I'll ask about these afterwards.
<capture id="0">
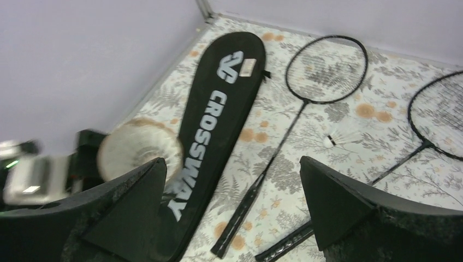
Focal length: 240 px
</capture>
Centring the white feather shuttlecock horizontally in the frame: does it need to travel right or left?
left

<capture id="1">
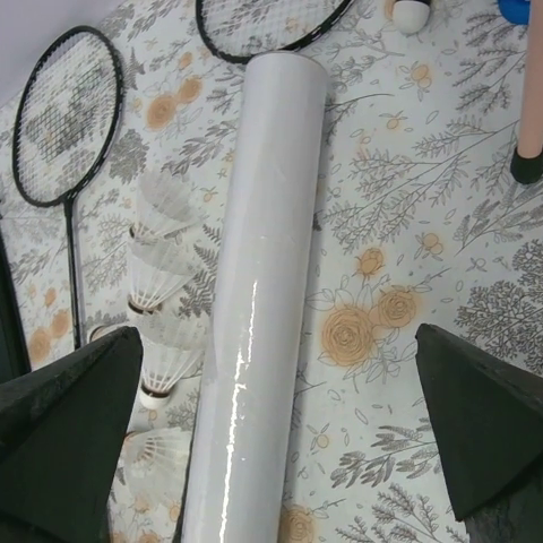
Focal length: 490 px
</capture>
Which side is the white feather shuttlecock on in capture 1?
left

